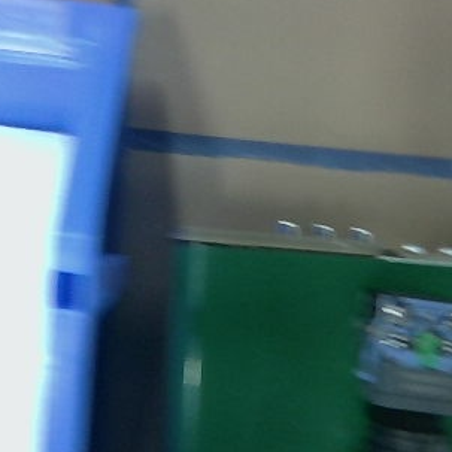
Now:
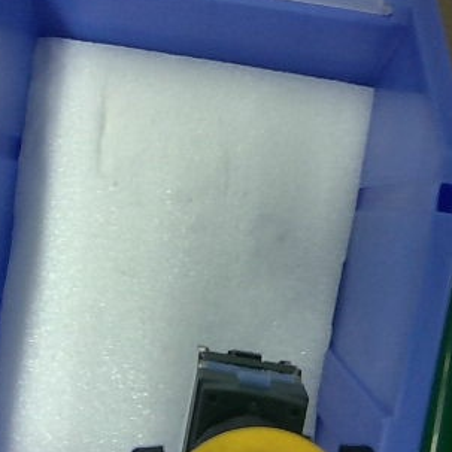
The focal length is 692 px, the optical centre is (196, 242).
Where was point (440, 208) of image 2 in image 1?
[47, 301]
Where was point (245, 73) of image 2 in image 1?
out of view
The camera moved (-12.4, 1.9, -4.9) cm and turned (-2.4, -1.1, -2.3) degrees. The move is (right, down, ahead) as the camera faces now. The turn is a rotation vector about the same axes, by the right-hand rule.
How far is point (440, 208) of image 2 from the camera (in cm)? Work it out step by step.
In image 1: (47, 301)
Lens distortion: small
Corrected for the turn = (47, 301) rotated by (2.4, 1.1, 2.3) degrees = (60, 266)
Parallax in x = 60 - 440 = -380 px
Pixels from centre = 60 - 196 = -136 px
Depth = (focal length × move right - pixels from centre × move ahead) / parallax = (692 × (-12.4) - (-136) × (-4.9)) / (-380) = (-8580.8 - 666.4) / (-380) = -9247.2 / (-380) = 24.3 cm
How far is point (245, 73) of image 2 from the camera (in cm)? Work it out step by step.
In image 1: out of view, so can't triangulate
Depth by eye ≈ 34.6 cm
